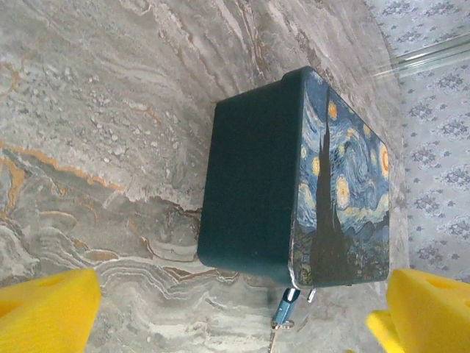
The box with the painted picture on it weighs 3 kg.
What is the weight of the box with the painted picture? 3 kg
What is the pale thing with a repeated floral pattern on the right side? Floral wallpaper or patterned covering
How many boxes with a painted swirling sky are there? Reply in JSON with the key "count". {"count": 1}
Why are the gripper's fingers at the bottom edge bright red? They aren't red; the gripper's fingers are yellow.
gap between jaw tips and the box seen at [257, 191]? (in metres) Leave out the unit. 0.077
